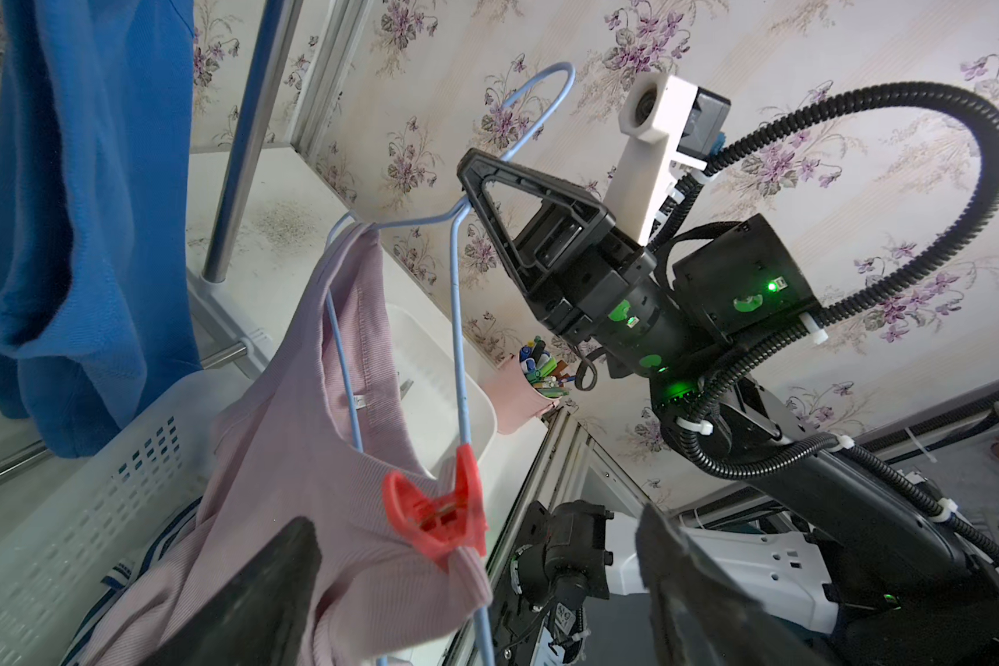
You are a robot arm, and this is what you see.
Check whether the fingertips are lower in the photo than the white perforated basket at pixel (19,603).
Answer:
no
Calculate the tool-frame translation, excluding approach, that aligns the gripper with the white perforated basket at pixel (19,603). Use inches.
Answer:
11.1 inches to the left, 6.7 inches down
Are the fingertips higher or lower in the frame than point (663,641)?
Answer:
higher
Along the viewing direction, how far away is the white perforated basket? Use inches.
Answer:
9.4 inches
